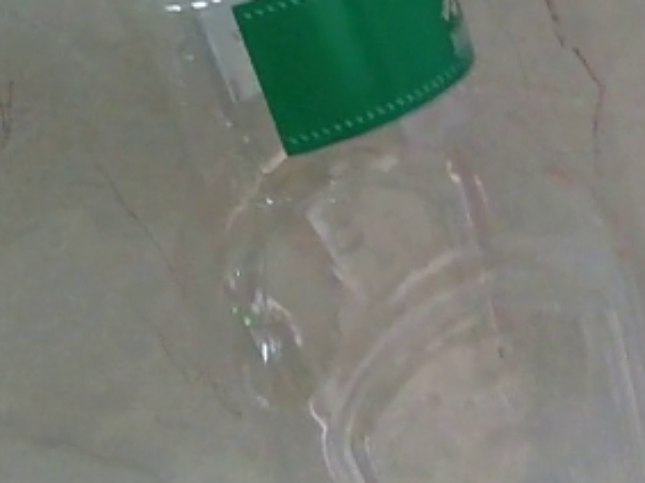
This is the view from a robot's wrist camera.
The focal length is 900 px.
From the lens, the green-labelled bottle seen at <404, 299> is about 6.7 inches away.
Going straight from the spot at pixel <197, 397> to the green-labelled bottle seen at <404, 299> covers 1.6 inches.
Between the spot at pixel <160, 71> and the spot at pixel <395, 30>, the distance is 2.1 inches.
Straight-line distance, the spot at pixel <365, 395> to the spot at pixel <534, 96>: 2.6 inches.
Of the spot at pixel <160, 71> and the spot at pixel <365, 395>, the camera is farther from the spot at pixel <365, 395>.
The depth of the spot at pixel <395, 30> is 3.9 inches.
